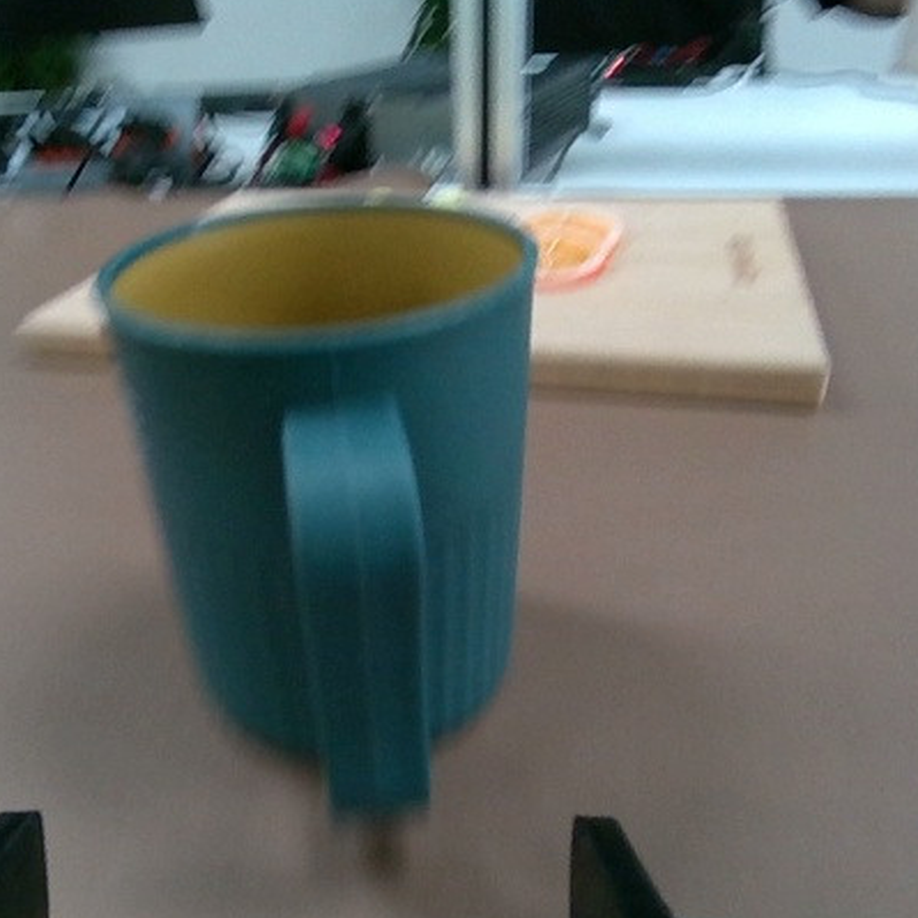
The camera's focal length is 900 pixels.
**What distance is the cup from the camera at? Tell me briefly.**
Approximately 12.7cm.

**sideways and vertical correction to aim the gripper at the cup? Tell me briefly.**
Roughly 0.5cm right and 7.3cm up.

